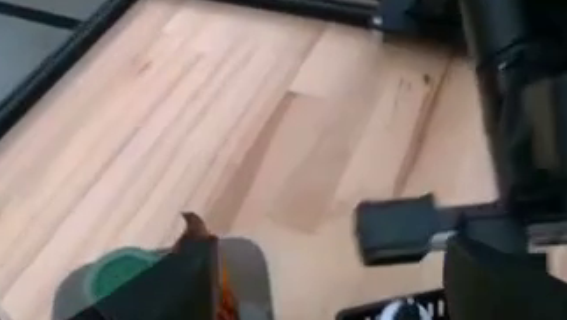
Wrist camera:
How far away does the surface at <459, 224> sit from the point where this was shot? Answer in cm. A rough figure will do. 22 centimetres
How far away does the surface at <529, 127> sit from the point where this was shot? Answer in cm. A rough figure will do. 21 centimetres
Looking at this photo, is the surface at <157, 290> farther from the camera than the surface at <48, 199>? no
